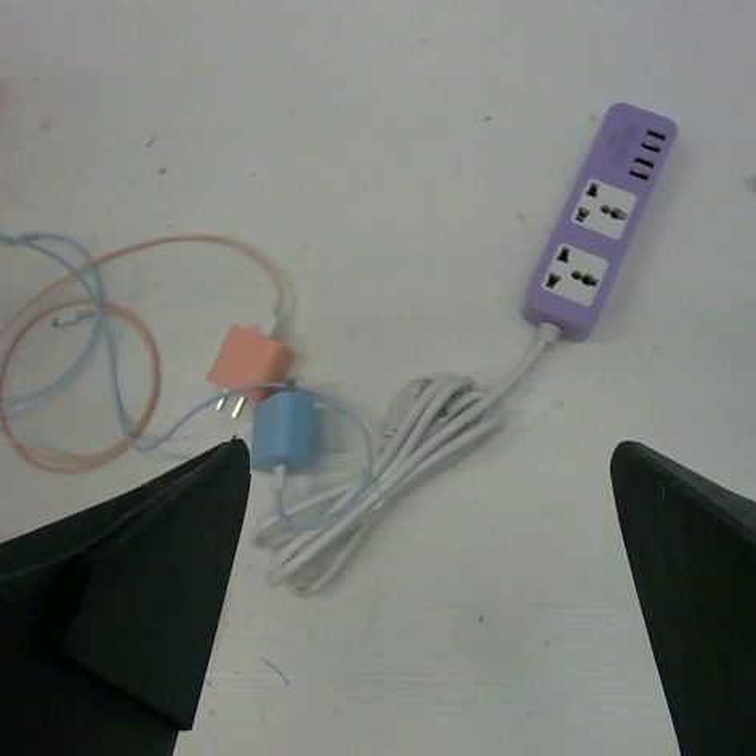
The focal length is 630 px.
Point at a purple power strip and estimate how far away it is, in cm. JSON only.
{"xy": [599, 244], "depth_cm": 40.2}
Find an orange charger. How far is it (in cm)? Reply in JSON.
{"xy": [252, 359], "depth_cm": 41.0}
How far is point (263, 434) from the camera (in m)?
0.39
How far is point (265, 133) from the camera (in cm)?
47.2
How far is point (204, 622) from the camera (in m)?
0.12
